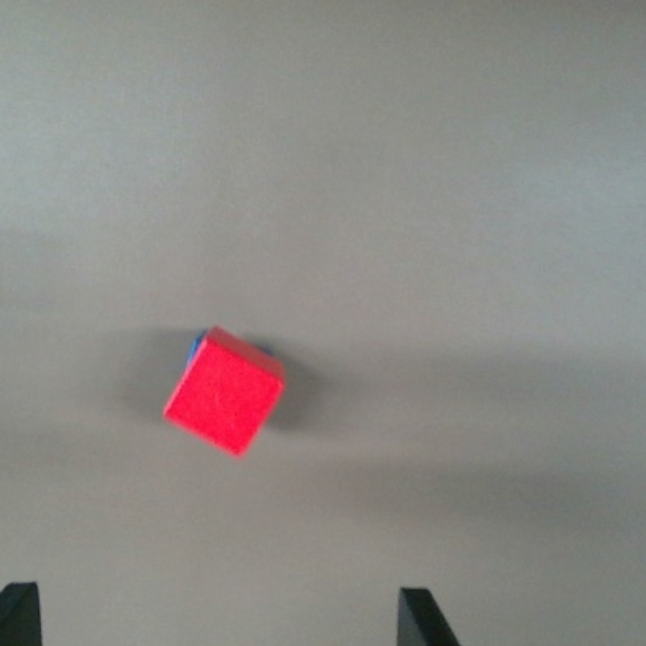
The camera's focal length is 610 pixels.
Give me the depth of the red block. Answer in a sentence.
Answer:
The camera is 0.341 meters from the red block.
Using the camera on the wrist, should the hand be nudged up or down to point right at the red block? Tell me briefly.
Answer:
Up, toward the red block.
